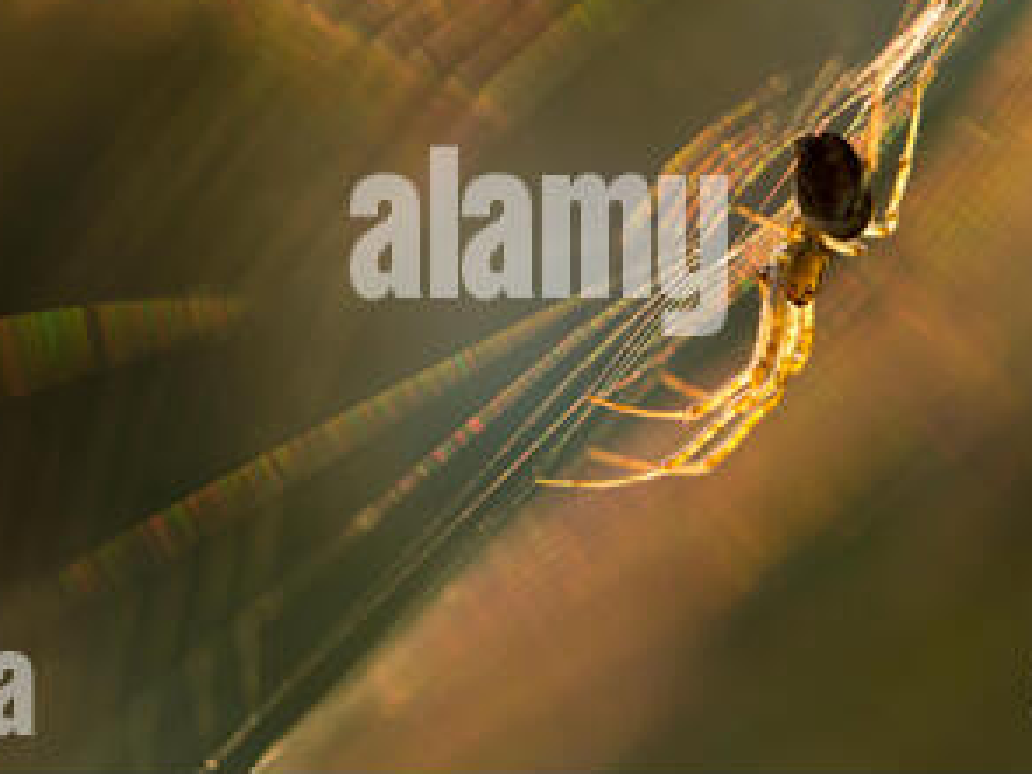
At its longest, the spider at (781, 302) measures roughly 17 millimetres.
